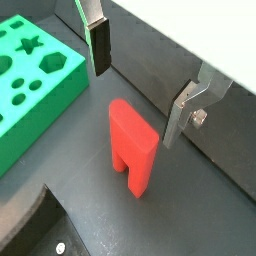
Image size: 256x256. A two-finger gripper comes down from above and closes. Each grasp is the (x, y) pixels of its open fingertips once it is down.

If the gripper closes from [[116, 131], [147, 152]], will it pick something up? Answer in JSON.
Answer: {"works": false, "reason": "too_narrow"}

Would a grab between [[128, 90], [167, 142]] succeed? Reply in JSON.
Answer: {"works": false, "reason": "misses"}

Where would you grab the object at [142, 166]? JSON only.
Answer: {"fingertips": [[108, 165], [150, 124]]}

